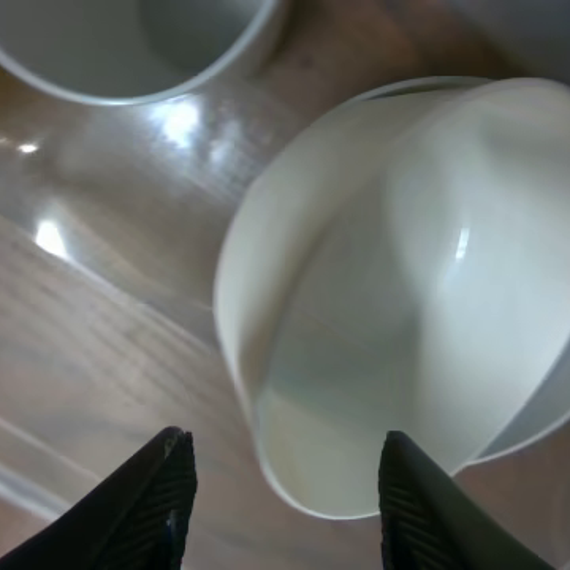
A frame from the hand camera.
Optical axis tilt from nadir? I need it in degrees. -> 19°
